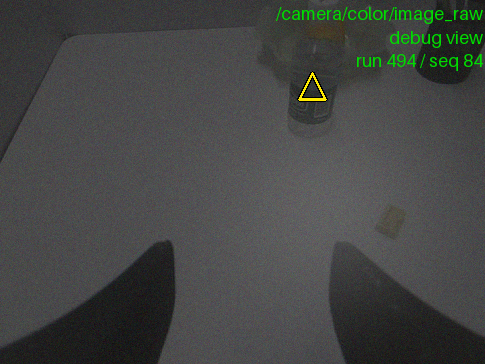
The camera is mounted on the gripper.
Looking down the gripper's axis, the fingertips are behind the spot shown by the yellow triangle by 13.4in.
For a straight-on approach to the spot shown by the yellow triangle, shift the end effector 3.0in right and 0.3in up.
